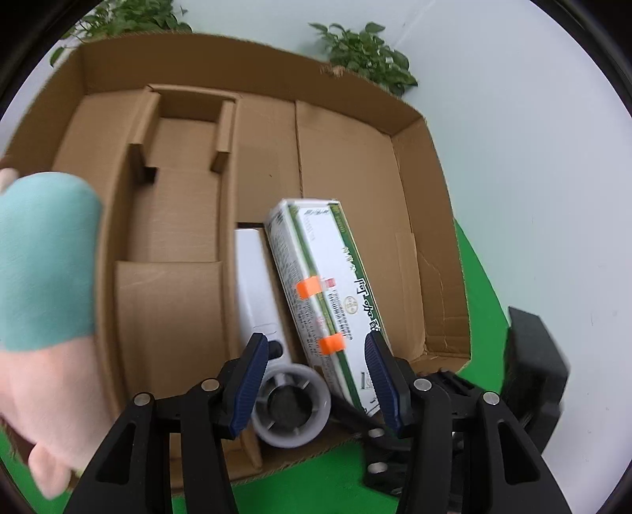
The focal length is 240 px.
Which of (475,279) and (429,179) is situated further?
(475,279)

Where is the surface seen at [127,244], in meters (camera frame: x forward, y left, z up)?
(0.134, 0.134, 0.022)

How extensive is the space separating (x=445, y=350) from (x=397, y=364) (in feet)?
0.66

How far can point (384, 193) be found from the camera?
263 mm

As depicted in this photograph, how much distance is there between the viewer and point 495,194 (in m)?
0.51

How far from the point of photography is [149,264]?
0.12 metres

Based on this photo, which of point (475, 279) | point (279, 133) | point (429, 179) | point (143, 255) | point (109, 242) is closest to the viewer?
point (109, 242)

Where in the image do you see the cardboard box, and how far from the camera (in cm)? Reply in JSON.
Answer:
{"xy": [356, 158], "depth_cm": 24.9}

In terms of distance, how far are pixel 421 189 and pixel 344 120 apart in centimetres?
12.4

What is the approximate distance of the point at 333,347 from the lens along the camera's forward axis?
16.3cm

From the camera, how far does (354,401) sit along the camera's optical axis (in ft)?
0.53

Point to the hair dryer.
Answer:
[273,348]

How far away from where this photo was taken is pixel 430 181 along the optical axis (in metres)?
0.25

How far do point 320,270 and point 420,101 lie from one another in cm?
86.1

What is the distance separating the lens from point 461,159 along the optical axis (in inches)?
22.78

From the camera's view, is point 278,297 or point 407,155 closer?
point 278,297

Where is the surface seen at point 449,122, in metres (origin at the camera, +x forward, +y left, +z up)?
(0.579, -0.426, 0.485)

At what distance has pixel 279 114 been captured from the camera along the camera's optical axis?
20.6 cm

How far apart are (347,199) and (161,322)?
192 millimetres
